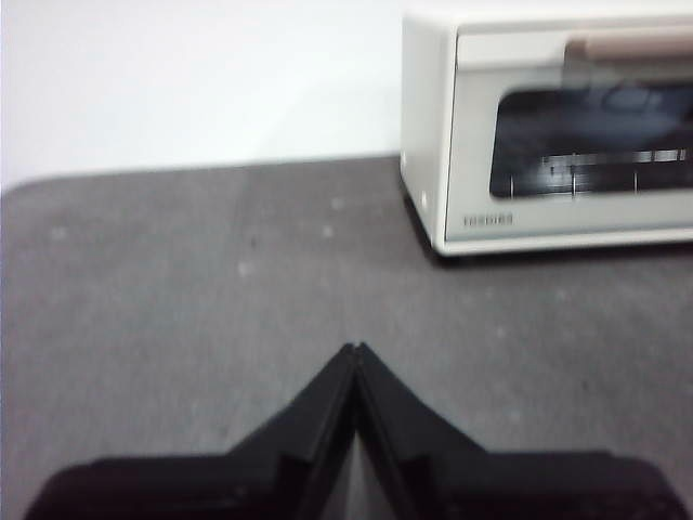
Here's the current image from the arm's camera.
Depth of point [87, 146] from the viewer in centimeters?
about 69 centimeters
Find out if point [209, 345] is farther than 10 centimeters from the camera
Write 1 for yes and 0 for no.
1
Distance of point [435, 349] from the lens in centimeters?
about 34 centimeters
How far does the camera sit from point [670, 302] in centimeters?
about 38 centimeters
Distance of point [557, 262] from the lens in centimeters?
about 44 centimeters
